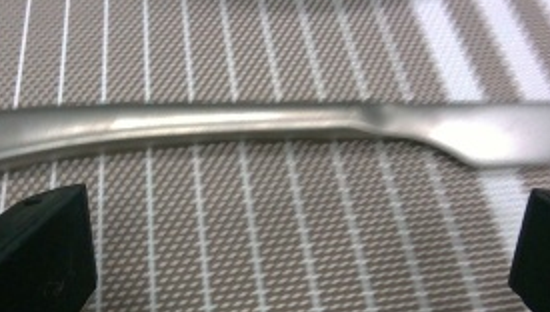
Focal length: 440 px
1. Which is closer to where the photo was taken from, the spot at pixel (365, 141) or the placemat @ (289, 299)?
the placemat @ (289, 299)
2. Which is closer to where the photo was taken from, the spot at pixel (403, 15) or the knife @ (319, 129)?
the knife @ (319, 129)
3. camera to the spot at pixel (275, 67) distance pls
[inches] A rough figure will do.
5 in
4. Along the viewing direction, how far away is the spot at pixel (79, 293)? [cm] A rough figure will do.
8 cm
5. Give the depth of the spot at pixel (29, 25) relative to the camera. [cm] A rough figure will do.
14 cm
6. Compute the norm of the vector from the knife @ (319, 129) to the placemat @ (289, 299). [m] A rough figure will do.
0.05 m
